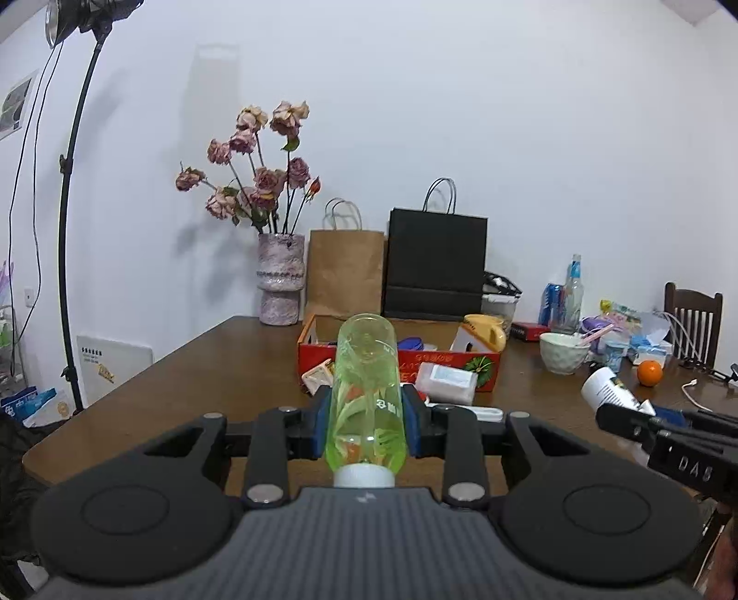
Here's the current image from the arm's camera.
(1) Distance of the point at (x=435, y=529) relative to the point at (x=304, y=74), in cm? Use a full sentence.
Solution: A string stretched from the point at (x=304, y=74) to the point at (x=435, y=529) would measure 112.7 cm.
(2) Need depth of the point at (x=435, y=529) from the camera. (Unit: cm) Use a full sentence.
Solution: The camera sees the point at (x=435, y=529) at a depth of 4.9 cm.
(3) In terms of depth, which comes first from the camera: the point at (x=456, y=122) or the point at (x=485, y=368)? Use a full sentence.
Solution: Of the point at (x=456, y=122) and the point at (x=485, y=368), the camera is closer to the point at (x=485, y=368).
